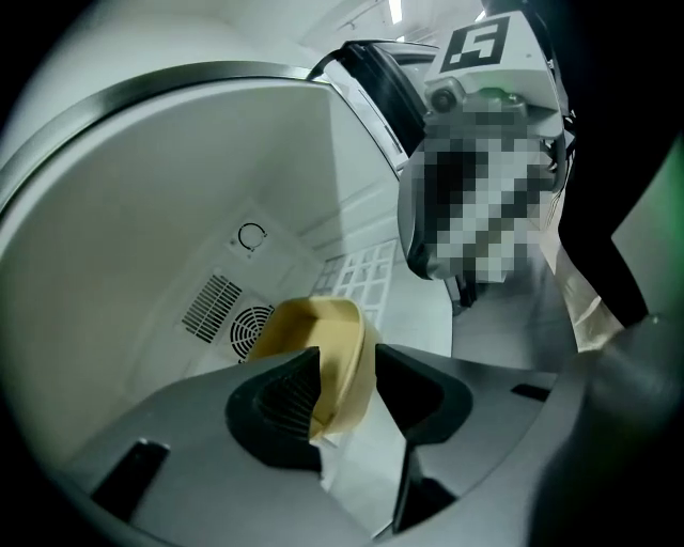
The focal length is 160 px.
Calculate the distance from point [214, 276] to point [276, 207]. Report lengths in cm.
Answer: Around 14.1 cm.
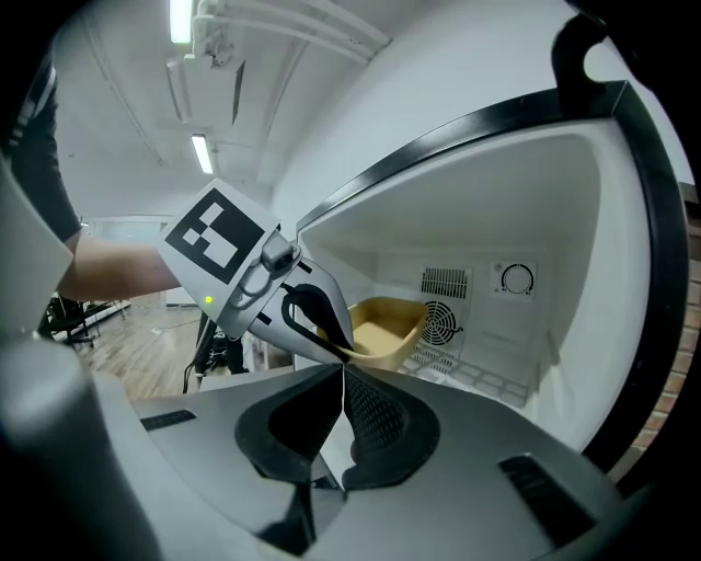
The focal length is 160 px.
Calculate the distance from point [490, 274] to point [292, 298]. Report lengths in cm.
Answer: Around 27.6 cm.
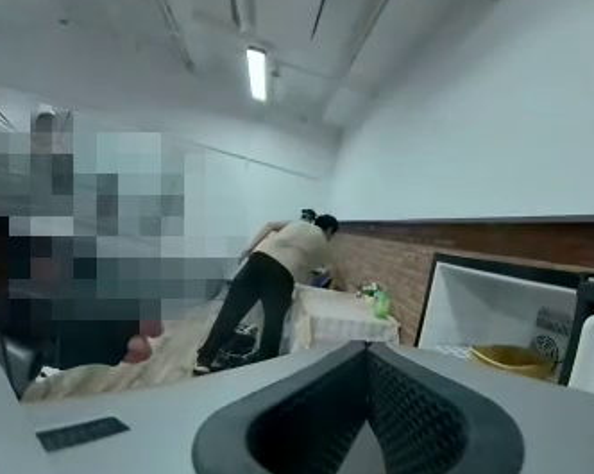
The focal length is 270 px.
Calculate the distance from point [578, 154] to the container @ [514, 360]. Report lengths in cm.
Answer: Around 66.4 cm.
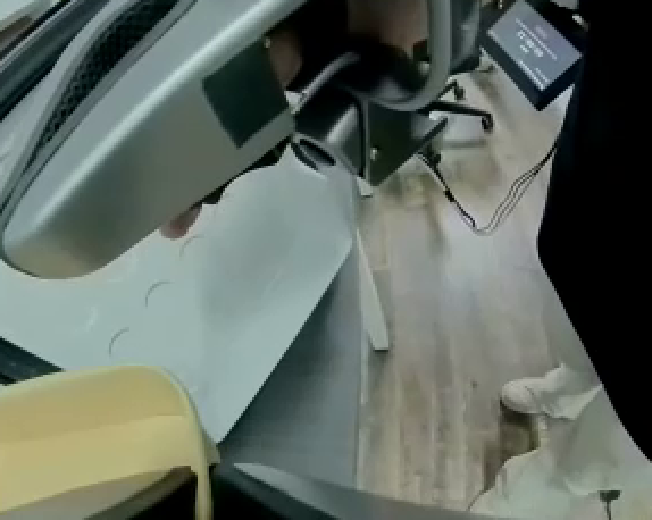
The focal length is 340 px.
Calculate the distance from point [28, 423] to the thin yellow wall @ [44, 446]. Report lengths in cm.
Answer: Around 1.4 cm.
